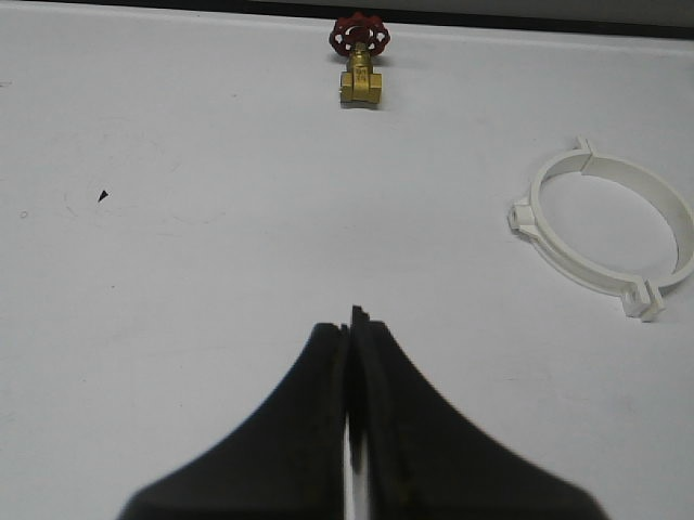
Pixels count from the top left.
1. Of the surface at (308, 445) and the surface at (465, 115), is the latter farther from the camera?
Yes
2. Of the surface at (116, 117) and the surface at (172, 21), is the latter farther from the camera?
Yes
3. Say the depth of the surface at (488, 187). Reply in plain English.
It's roughly 419 mm from the lens.
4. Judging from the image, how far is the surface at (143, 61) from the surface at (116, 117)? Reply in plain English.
roughly 72 mm
